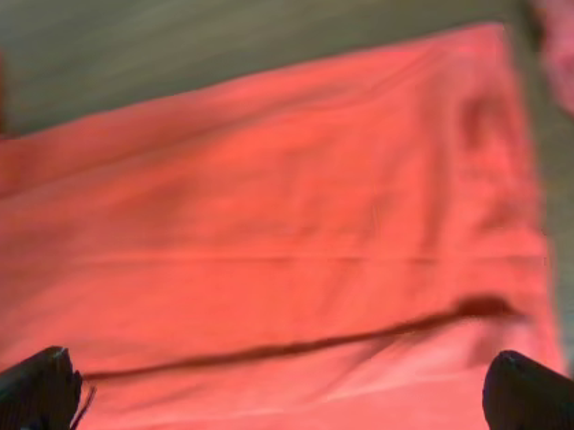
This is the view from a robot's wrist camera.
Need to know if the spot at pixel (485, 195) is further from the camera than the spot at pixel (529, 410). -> yes
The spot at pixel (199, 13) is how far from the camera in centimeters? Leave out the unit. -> 35.9
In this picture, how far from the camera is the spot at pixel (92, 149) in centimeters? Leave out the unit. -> 34.8
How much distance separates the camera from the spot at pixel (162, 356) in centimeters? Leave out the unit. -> 30.8
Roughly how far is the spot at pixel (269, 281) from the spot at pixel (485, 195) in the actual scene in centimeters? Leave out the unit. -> 15.5
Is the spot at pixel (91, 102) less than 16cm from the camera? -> no
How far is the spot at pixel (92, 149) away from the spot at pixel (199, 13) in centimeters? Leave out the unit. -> 14.1
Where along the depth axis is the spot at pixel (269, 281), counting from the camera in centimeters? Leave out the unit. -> 30.6
